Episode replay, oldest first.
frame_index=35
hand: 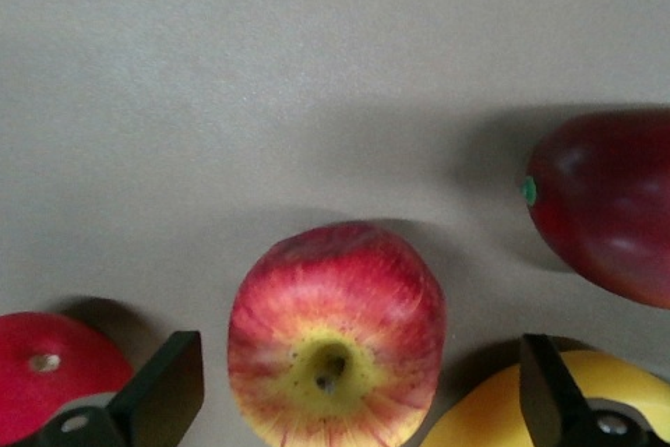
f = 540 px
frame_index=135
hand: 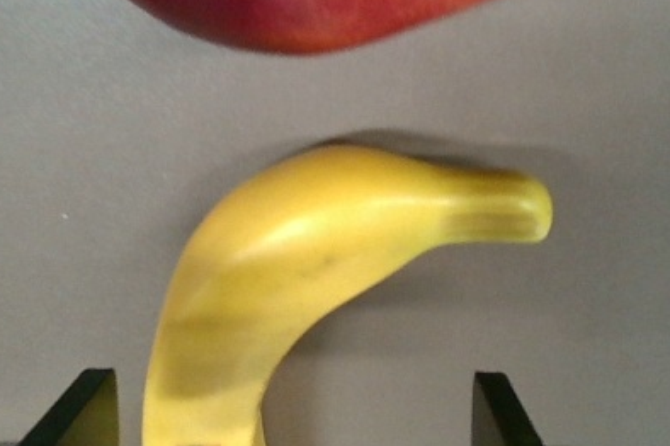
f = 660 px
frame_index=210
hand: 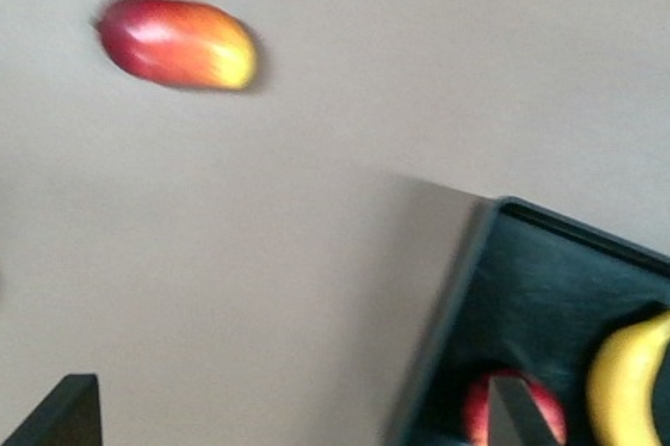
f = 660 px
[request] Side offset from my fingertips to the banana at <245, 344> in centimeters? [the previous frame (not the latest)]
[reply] left: 1.1
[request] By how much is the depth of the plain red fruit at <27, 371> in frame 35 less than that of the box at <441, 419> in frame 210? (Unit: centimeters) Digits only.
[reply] 36.8
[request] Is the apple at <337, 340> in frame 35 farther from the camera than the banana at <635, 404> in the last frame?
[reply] No
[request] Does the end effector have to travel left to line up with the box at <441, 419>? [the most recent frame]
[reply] No
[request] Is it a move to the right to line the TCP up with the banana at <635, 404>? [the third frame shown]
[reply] Yes
